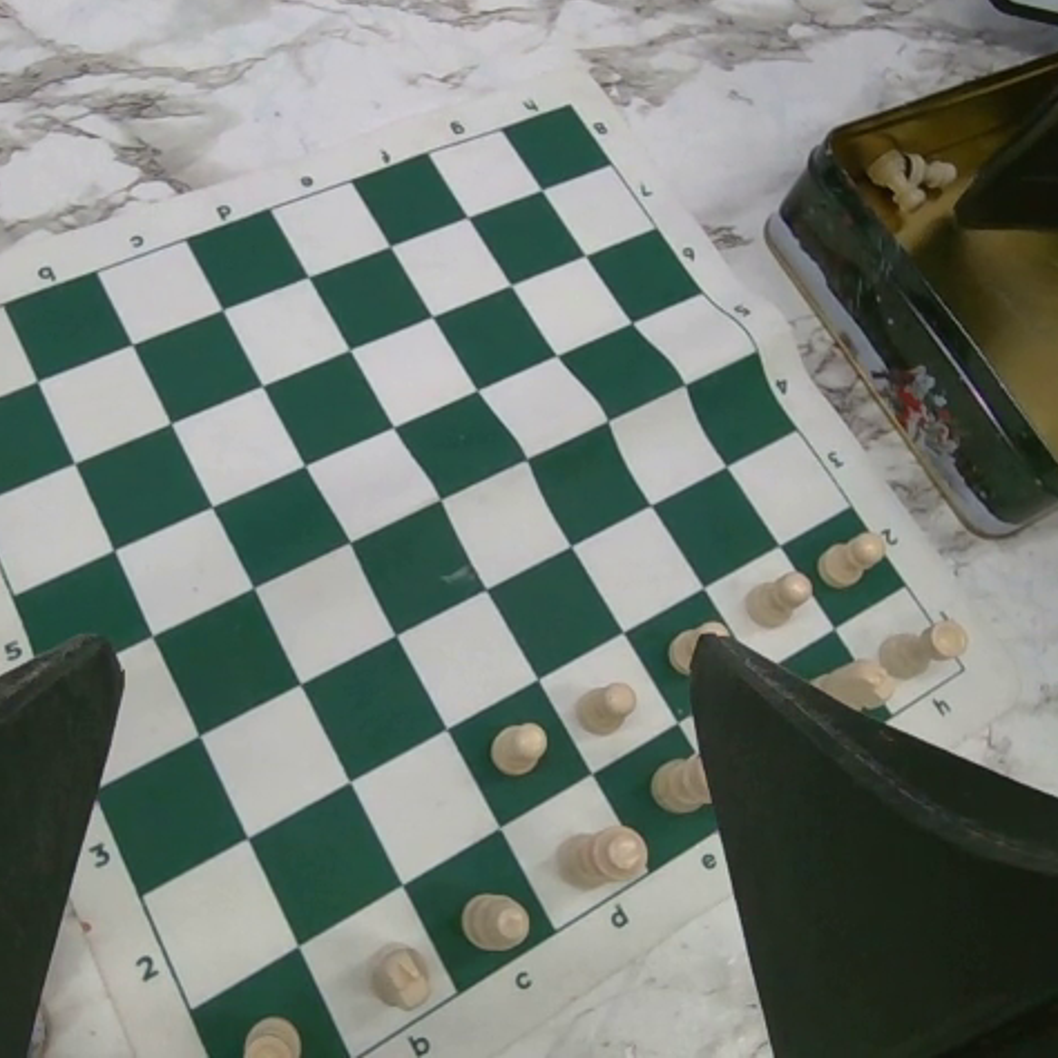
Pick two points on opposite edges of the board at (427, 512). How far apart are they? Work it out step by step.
True size ≈ 33.1 cm
Endpoints: (284, 169), (618, 968)
Apparent size = √((618 − 284)² + (968 − 169)²) = 866 px
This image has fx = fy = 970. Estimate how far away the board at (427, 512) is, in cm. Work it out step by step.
Depth = focal length × true size / apparent size = 970 × 33.1 / 866 = 37.1 cm
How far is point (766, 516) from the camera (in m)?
0.375
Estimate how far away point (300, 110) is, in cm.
41.9
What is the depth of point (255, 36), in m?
0.430
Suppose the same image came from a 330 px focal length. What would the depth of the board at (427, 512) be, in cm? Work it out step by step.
Depth = focal length × true size / apparent size = 330 × 33.1 / 866 = 12.6 cm
